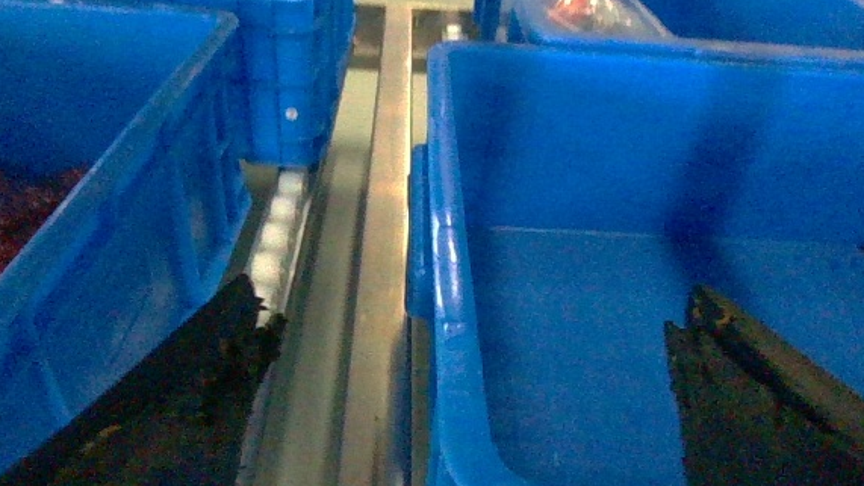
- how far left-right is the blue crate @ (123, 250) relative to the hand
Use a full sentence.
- In the left-right direction, the blue crate @ (123, 250) is displaced from the claw by 15.7cm to the left.
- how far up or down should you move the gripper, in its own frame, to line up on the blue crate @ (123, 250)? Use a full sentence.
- The up/down move of the end effector in its own frame that lines it up with the blue crate @ (123, 250) is 11.9cm down.
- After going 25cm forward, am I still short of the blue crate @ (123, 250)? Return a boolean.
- False
